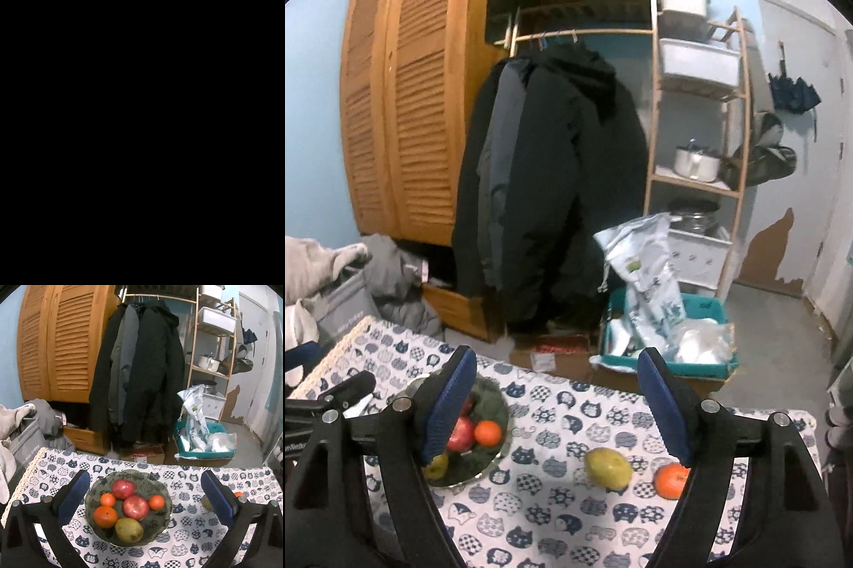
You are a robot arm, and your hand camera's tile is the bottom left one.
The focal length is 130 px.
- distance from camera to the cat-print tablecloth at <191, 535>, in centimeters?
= 25.0
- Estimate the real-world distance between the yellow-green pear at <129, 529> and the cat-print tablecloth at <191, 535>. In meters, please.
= 0.174
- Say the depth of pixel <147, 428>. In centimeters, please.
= 77.3
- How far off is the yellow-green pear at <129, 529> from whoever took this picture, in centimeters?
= 23.6
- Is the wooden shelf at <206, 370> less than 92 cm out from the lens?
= yep
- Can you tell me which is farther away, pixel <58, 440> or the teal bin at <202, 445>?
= pixel <58, 440>
